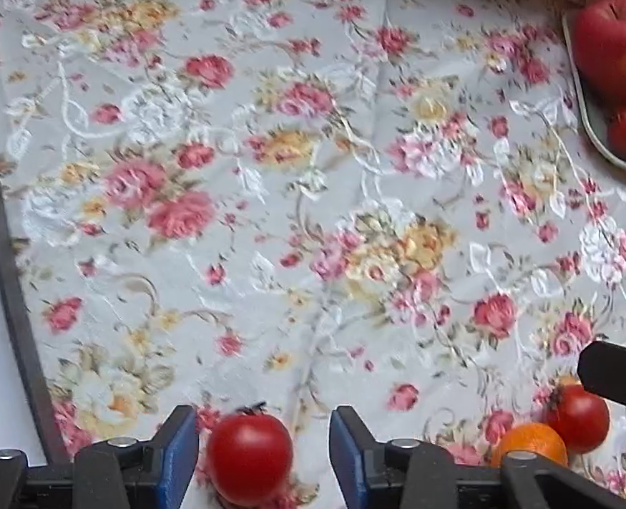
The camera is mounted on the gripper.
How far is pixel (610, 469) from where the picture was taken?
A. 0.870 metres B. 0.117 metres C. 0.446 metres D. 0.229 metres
D
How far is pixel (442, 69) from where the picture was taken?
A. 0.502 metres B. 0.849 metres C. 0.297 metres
C
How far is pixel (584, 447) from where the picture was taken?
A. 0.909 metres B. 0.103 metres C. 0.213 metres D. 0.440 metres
C
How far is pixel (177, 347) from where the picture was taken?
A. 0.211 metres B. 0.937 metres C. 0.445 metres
A
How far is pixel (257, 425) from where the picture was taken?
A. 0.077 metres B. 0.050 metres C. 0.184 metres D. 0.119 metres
C
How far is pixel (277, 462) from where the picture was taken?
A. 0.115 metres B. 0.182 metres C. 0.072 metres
B
